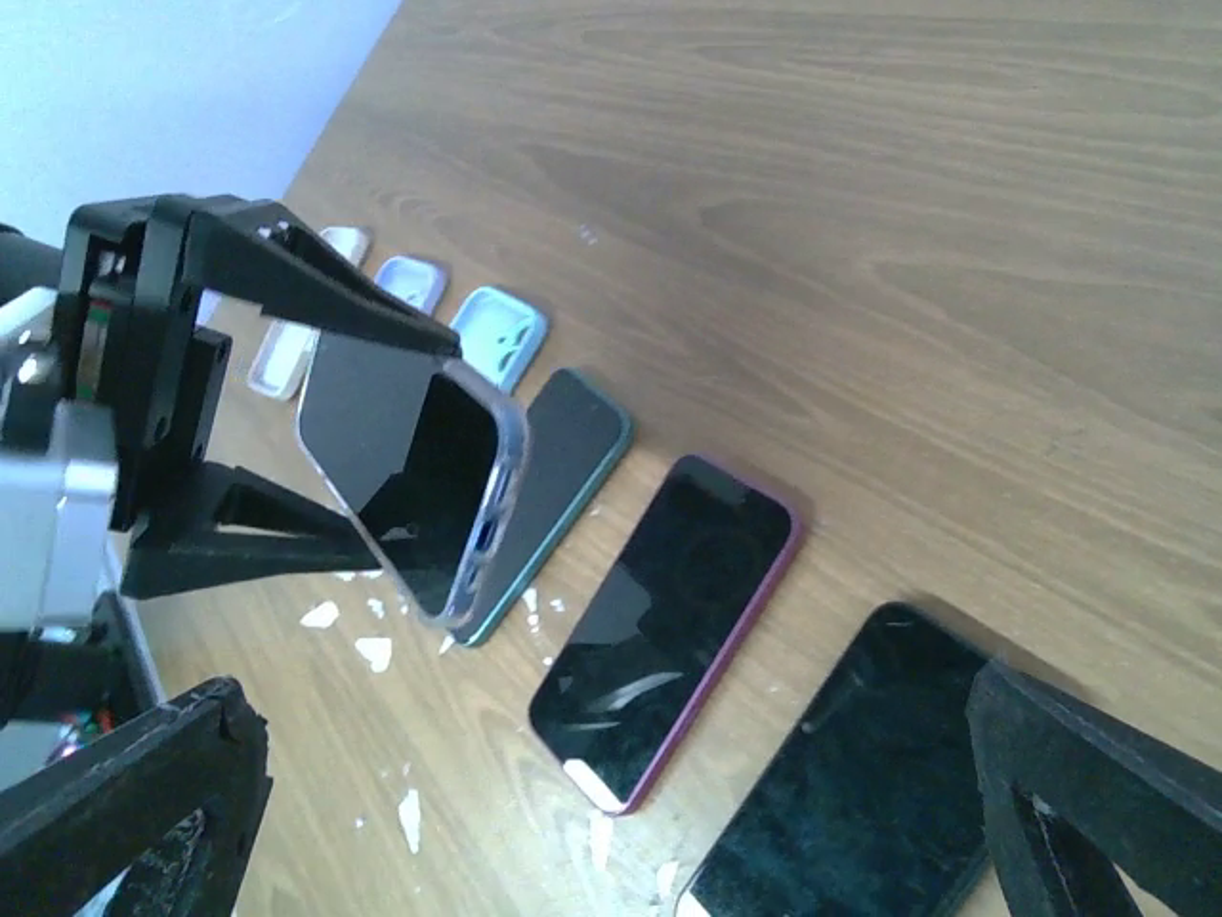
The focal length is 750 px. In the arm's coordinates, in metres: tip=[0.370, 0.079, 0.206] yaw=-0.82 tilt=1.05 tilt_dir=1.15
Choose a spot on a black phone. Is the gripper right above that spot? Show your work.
Black phone: pixel (579, 428)
Going straight down, the gripper lands at: (950, 781)
Offset right in the picture ≈ -0.145 m
Offset up in the picture ≈ 0.173 m
Picture right, in the arm's axes = (cos(yaw), sin(yaw)) = (cos(-0.82), sin(-0.82)) = (0.682, -0.731)
Picture up, in the arm's axes = (-sin(yaw), cos(yaw)) = (0.731, 0.682)
Move = offset right * picture right + offset up * picture up = -0.145 * (0.682, -0.731) + 0.173 * (0.731, 0.682) = (0.028, 0.224) m
Goal = tip + move = (0.370, 0.079) + (0.028, 0.224) = (0.398, 0.303) m
Length of the move = sqrt(0.028^2 + 0.224^2) = 0.226 m
Lined up (within 0.02 m)? 0.226 >= 0.02, so no
